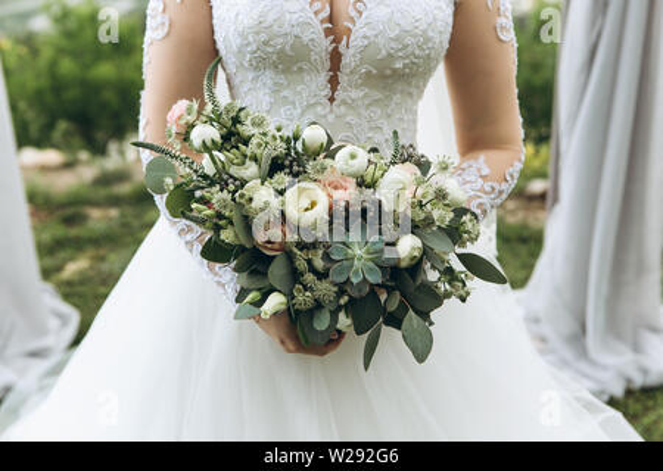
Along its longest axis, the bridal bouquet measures 0.443 m.
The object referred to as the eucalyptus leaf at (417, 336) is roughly 0.056 m long.
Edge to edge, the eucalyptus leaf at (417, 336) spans 0.032 m.
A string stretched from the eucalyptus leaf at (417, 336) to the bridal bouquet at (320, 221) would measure 0.174 m.
